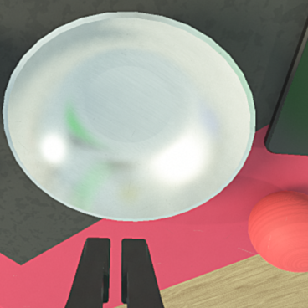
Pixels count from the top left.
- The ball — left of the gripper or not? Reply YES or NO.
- NO.
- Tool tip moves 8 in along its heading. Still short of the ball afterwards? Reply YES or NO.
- NO.
